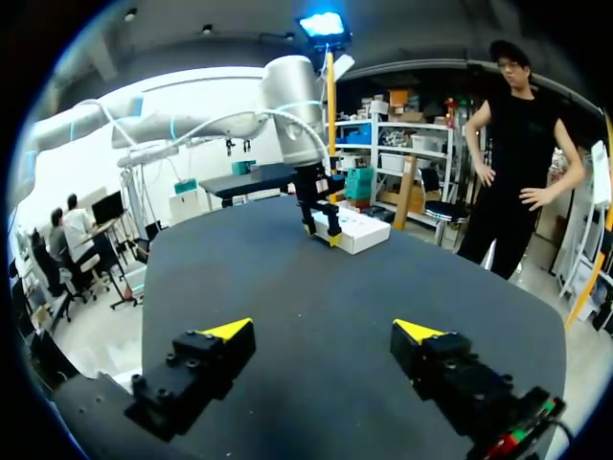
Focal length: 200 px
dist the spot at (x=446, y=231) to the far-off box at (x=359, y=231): 234 cm
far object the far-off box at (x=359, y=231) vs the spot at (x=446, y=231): the spot at (x=446, y=231)
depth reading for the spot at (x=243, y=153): 290 cm
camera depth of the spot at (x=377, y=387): 19 cm
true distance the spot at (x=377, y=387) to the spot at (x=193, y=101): 361 cm
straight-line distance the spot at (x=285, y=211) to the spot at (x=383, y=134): 247 cm
